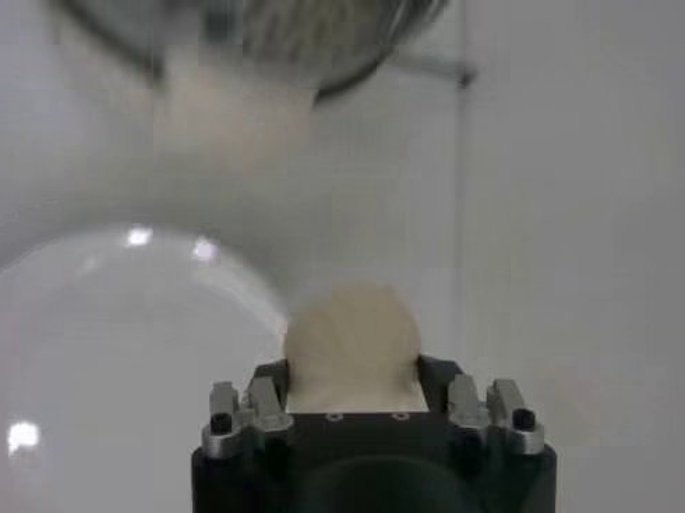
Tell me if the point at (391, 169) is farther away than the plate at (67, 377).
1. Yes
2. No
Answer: 1.
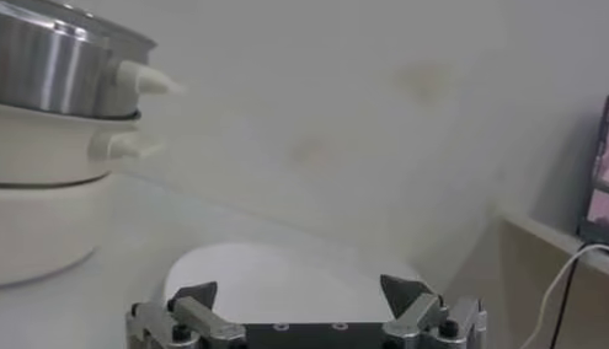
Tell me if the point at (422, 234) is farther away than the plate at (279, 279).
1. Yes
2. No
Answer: 1.
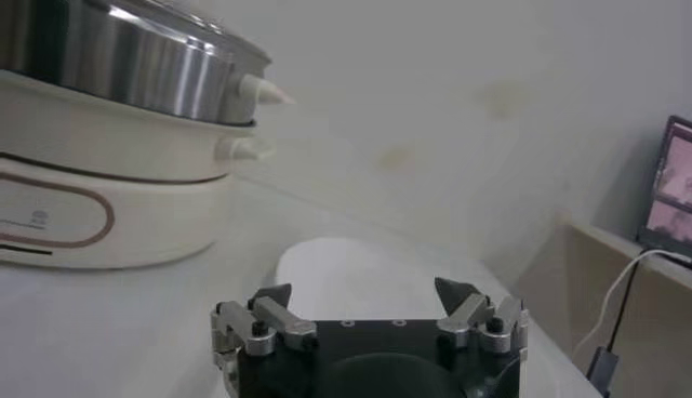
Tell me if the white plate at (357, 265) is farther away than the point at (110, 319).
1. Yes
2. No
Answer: 1.
